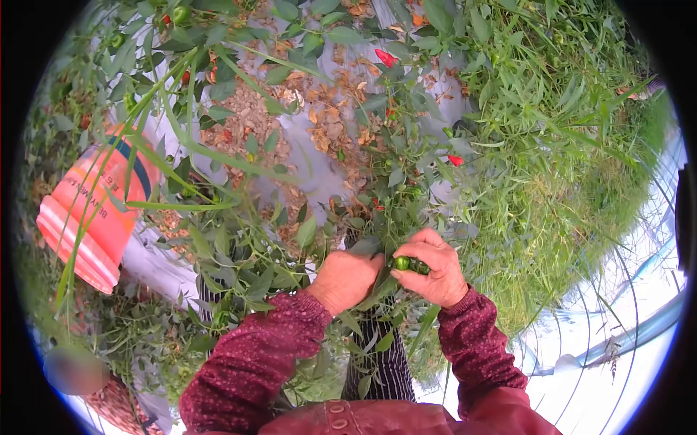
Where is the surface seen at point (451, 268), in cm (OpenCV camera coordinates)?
(13.0, 6.4, 26.6)

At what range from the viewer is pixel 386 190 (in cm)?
38.9

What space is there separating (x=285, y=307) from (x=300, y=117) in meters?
0.413

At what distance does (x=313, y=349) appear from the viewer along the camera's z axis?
10.27 inches

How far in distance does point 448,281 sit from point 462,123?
43.3 cm

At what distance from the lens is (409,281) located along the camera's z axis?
0.280 m

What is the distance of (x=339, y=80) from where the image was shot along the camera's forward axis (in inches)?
16.89

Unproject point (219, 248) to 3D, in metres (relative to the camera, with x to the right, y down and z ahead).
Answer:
(-0.200, 0.044, 0.296)

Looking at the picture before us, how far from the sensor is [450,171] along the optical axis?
1.530 ft

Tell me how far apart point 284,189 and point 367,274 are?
40.0 centimetres

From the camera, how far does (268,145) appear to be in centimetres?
50.6

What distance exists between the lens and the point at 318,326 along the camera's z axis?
259 millimetres

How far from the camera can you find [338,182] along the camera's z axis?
0.641 meters

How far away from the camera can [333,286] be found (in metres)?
0.299

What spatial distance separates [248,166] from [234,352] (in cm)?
45.3

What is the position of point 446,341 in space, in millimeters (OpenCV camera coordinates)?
(149, 191, 291)
